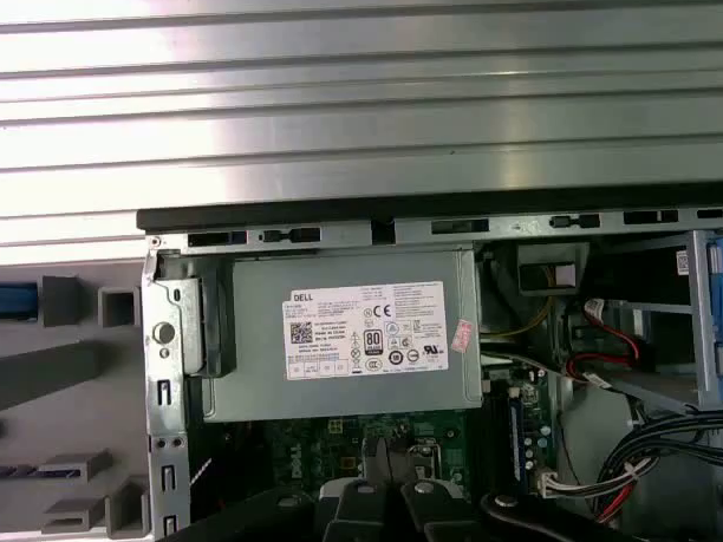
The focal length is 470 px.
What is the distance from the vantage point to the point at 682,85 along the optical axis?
1.297 ft

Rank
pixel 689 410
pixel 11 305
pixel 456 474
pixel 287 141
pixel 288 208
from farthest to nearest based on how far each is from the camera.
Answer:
pixel 287 141 → pixel 456 474 → pixel 11 305 → pixel 689 410 → pixel 288 208

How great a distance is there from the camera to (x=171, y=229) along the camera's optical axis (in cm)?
21.1

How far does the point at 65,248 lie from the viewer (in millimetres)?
376

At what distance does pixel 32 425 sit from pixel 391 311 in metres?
0.323

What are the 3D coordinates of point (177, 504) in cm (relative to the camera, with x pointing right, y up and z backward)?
(-8.1, -10.4, -20.4)

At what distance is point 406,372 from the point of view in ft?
0.731

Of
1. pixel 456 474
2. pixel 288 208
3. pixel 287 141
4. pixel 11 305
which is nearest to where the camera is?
pixel 288 208

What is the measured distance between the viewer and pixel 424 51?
39.0cm

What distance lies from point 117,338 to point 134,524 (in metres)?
0.138

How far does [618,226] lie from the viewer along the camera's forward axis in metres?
0.220

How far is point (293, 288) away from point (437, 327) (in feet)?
0.234

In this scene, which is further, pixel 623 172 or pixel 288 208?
pixel 623 172

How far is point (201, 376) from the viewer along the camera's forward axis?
21.0 cm

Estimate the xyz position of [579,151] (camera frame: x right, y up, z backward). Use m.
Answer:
(0.183, 0.100, -0.391)

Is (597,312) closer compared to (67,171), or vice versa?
(597,312)

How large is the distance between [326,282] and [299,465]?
0.199 meters

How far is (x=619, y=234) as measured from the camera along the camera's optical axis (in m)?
0.223

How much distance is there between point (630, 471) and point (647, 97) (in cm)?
30.1

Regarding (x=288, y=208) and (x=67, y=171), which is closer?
(x=288, y=208)

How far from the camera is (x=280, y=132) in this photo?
1.260 feet

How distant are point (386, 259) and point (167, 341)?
0.351ft

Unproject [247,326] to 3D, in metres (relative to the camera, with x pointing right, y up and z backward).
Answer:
(-0.054, -0.026, -0.221)
